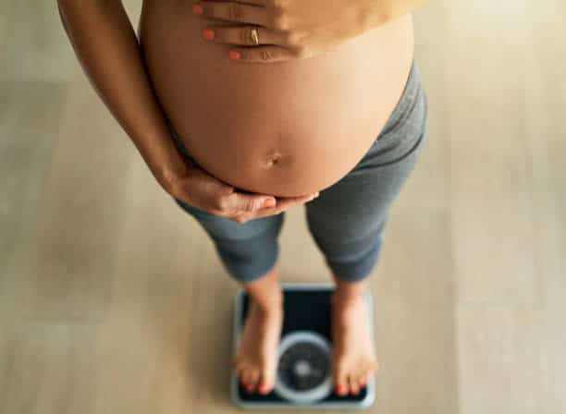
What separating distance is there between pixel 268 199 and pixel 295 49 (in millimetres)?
178

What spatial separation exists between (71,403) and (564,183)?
1.17m

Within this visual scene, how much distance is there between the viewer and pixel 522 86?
4.58ft

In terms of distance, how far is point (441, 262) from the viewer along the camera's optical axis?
3.97 ft

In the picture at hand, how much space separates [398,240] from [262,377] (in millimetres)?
424

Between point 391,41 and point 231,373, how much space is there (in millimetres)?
799

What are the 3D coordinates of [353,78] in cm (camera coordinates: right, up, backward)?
(7, 12, -52)

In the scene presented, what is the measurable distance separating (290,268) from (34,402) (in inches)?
23.1

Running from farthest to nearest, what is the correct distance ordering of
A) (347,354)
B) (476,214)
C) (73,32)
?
(476,214)
(347,354)
(73,32)

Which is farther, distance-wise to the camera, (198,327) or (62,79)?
(62,79)

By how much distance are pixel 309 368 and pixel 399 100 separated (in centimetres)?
66

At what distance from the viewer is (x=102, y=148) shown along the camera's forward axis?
1.38 m

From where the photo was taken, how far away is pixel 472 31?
1.49 meters

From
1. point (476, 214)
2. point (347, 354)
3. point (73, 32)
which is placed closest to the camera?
point (73, 32)

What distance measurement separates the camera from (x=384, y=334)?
115 centimetres

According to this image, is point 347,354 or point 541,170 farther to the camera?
point 541,170

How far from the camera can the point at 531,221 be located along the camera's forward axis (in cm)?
125

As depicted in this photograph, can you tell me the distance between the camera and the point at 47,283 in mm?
1232

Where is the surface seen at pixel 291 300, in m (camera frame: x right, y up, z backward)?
(0.02, -0.20, -1.17)

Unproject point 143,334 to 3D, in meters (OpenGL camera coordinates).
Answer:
(-0.29, -0.27, -1.17)

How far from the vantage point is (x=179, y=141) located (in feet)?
1.97

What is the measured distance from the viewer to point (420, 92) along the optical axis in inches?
25.6

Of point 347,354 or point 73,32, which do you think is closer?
point 73,32
